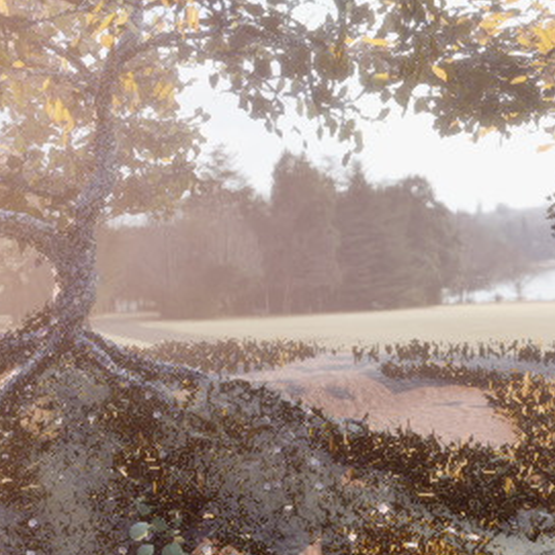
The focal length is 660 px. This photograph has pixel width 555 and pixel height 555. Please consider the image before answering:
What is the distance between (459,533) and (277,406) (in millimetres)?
6744

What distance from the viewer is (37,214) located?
98.4 feet

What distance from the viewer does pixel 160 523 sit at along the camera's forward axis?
14.7m

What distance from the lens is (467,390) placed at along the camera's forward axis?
1496 inches

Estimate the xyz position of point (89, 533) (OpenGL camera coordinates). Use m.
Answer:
(-4.95, -6.60, -16.65)

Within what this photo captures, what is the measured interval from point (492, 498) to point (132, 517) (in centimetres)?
913

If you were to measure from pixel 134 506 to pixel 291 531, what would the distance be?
419cm

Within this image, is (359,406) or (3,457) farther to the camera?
(359,406)

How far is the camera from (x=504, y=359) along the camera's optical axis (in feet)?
142

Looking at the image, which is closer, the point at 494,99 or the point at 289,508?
the point at 289,508

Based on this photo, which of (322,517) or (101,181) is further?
(101,181)

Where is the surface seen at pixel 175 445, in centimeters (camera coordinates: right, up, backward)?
(-315, -490, -1932)

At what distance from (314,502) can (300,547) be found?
5.32ft

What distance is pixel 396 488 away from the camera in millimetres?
19916

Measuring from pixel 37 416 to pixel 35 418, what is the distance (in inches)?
3.8

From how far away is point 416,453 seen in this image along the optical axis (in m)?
20.9

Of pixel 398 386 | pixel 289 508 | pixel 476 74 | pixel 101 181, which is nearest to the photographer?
pixel 289 508

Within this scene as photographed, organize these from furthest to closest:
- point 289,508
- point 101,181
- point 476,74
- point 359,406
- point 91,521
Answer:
point 359,406, point 476,74, point 101,181, point 289,508, point 91,521

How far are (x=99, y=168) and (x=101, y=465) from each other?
37.6ft

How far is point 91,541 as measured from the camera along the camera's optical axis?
636 inches

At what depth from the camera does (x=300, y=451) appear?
68.4 ft

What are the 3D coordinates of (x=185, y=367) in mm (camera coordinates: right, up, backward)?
(-3594, -3327, -24354)

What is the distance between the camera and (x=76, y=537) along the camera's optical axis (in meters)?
16.4
